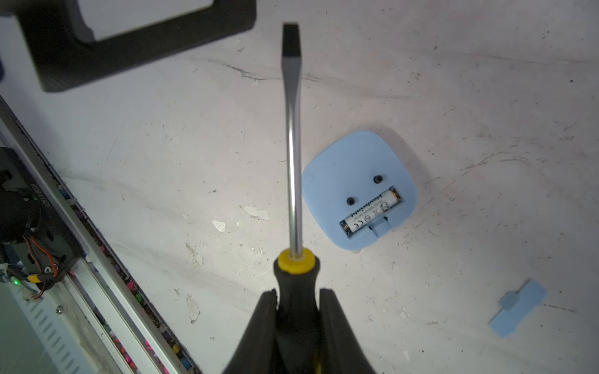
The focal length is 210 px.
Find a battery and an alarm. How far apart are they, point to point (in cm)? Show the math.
Battery: pixel (373, 210), depth ~ 18.7 cm
Alarm: pixel (337, 168), depth ~ 19.2 cm
Difference in the image plane ~ 4.7 cm
Depth difference = 19.2 - 18.7 = 0.5 cm
Distance = sqrt(difference in the image plane**2 + depth difference**2) = sqrt(4.7**2 + 0.5**2) = 4.7 cm
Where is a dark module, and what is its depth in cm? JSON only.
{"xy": [48, 210], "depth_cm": 28.6}
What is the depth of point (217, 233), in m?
0.249
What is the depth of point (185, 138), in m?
0.263
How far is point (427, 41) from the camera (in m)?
0.222
